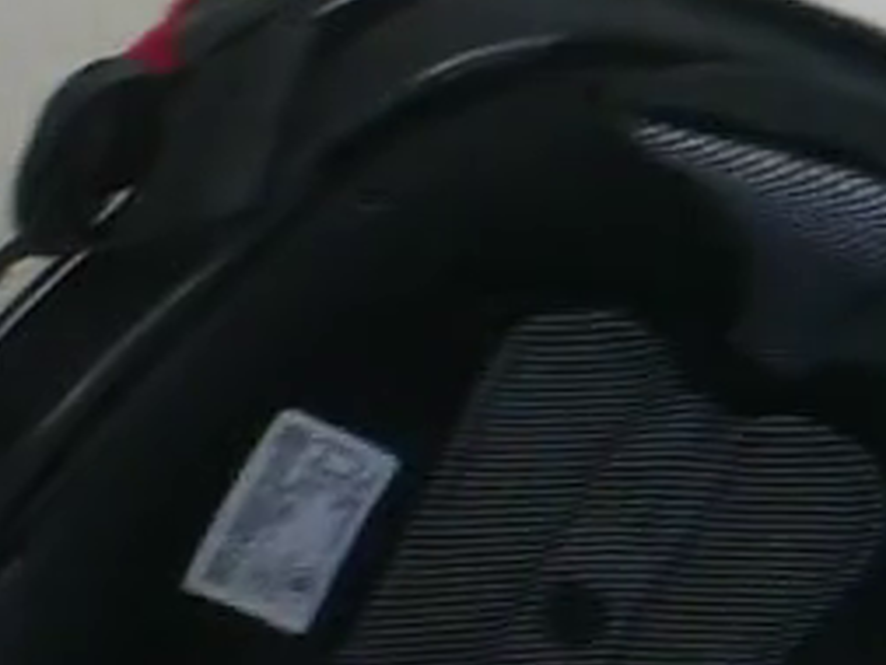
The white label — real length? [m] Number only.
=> 0.038
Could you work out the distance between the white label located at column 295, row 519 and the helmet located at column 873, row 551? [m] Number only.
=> 0.103
